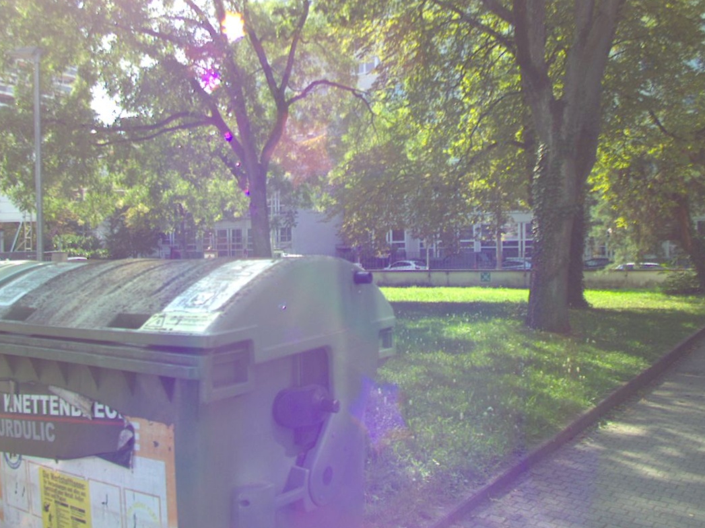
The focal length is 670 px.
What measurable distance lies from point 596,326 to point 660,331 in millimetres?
1126

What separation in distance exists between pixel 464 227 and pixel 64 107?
1014cm

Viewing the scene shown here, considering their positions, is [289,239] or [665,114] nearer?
[289,239]

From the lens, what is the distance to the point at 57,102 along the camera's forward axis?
14.2m

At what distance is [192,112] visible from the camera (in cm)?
1614

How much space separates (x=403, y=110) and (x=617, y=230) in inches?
320

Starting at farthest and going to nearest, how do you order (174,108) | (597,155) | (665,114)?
(665,114)
(174,108)
(597,155)

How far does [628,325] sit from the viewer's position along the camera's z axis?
12038 millimetres

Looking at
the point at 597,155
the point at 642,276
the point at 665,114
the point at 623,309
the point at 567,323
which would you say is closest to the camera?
the point at 567,323

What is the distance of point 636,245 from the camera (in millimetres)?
24109

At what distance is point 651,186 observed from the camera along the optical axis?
23275 mm

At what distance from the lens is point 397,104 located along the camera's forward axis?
63.5 ft

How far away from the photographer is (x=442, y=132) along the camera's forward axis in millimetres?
18166

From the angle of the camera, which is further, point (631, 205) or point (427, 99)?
point (631, 205)

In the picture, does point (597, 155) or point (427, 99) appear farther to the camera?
point (427, 99)

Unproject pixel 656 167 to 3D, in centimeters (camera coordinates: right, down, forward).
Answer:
(956, -304, 2294)

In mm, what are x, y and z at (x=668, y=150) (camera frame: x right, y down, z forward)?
(8925, -3198, 20629)

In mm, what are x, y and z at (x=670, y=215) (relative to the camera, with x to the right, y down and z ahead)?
(10445, -1589, 24099)

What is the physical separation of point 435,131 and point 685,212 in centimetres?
944

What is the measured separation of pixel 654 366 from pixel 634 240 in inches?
618

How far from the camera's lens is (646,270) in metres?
28.6

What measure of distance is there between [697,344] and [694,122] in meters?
9.00

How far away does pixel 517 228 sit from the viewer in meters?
56.5
